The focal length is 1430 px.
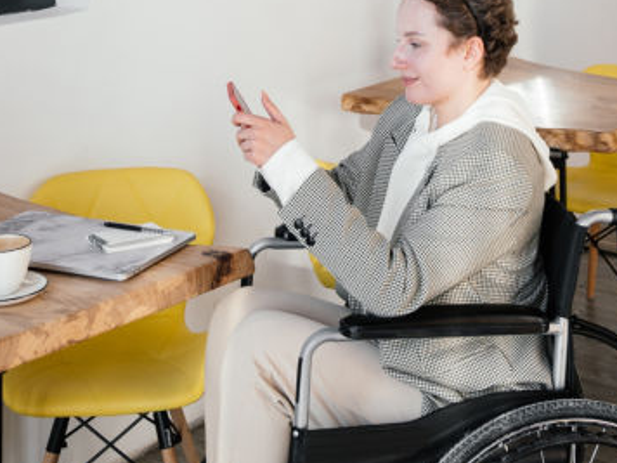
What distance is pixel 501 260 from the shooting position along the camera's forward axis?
7.36 ft

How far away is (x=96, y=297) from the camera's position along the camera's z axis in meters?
2.12

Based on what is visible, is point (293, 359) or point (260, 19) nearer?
point (293, 359)

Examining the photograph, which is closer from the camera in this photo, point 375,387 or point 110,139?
point 375,387

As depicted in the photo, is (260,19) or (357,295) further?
(260,19)

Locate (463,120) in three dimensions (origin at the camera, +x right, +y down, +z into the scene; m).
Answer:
(0.25, -0.18, 2.32)

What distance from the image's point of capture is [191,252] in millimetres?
2332

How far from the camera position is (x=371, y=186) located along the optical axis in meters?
2.62

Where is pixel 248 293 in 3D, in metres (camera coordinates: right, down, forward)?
(-0.10, 0.11, 2.52)

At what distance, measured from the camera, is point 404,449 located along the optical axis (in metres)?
2.14

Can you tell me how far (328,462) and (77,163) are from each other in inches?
46.5

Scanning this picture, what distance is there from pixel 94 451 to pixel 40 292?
1142 mm

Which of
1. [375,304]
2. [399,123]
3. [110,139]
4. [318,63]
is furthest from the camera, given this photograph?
[318,63]

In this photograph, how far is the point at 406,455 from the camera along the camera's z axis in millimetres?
2142

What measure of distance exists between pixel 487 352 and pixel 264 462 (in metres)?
0.39

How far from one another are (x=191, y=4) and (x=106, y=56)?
28 centimetres

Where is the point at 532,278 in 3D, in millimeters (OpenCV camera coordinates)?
(361, 75, 2293)

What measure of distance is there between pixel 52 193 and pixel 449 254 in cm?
108

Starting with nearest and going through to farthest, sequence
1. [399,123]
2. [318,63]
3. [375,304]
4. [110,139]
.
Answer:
[375,304], [399,123], [110,139], [318,63]

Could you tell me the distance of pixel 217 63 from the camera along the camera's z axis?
3.35 m

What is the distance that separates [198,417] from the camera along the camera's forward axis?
3560 millimetres

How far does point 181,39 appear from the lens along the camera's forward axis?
3.25 metres

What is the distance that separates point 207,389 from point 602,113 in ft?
4.84
